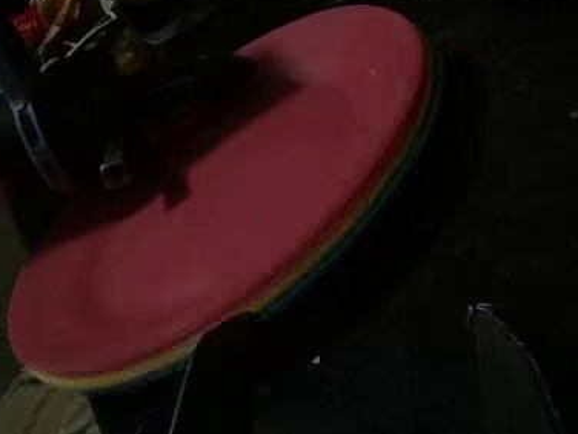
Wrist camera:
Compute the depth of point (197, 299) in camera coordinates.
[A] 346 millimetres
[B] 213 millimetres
B
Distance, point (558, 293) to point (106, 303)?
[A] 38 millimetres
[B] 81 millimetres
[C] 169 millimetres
C
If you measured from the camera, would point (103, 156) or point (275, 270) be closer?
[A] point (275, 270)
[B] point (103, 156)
A
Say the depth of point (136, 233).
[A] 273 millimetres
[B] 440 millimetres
A
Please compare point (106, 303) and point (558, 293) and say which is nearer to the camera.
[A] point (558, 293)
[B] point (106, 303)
A
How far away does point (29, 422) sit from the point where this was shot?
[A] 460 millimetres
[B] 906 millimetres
B
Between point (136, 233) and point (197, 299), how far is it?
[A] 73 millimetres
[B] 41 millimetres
A
